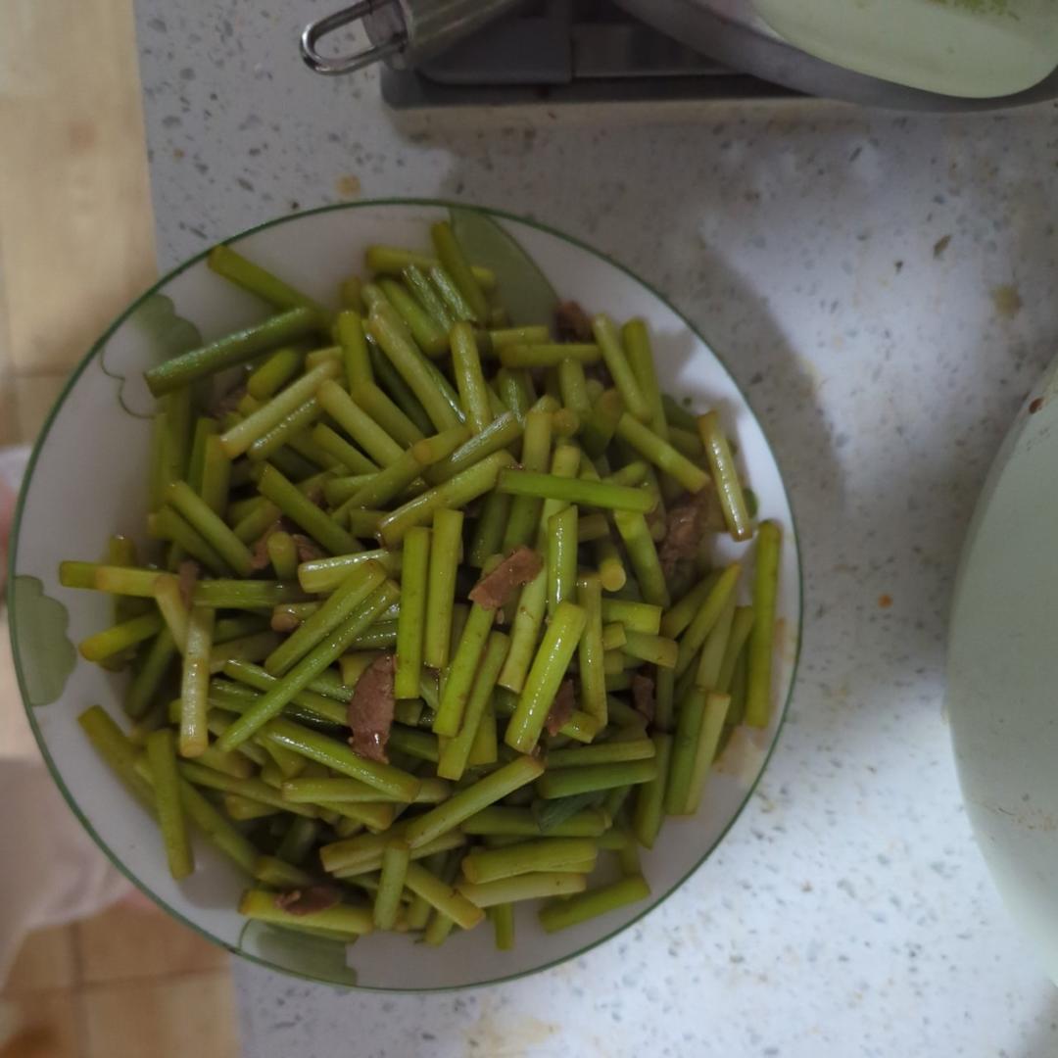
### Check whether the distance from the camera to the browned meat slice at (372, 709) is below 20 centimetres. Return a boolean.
False

